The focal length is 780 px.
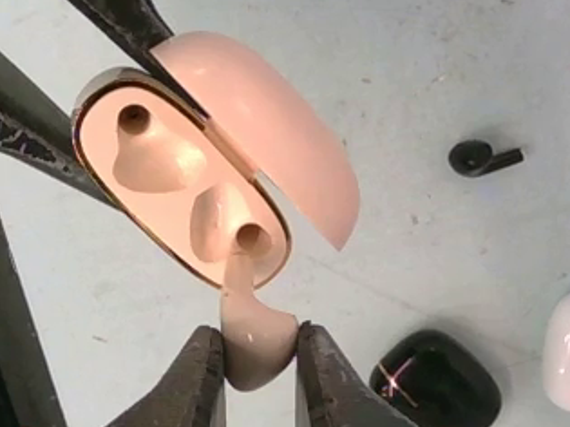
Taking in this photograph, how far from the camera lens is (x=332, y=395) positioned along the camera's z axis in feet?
0.34

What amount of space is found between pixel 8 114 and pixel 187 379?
0.214 feet

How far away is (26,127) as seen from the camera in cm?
14.7

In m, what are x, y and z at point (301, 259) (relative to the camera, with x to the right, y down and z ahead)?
(0.007, 0.020, 0.328)

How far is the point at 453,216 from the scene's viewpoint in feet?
1.08

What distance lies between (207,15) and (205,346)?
0.21 m

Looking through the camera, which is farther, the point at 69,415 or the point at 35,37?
the point at 69,415

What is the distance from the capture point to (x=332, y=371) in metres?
0.11

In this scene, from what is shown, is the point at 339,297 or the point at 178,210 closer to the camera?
the point at 178,210

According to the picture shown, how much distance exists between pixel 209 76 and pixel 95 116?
0.083 ft

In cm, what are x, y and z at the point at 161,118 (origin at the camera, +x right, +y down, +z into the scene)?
(-2.3, -1.8, 14.9)

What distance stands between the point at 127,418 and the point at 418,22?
249 mm

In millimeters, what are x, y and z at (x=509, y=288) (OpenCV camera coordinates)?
(96, 32, 335)

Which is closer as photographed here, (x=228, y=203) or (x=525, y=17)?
(x=228, y=203)

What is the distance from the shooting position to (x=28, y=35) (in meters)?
0.30

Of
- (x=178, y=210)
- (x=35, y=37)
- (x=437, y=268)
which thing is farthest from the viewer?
(x=437, y=268)

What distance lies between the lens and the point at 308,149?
140mm

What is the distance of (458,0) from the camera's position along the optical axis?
31.1cm

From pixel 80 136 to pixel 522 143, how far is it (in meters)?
0.22

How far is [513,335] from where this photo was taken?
340mm

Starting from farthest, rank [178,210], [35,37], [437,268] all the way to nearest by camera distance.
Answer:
[437,268]
[35,37]
[178,210]

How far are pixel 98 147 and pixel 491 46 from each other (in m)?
0.21

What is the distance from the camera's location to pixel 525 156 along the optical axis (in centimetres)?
32.5
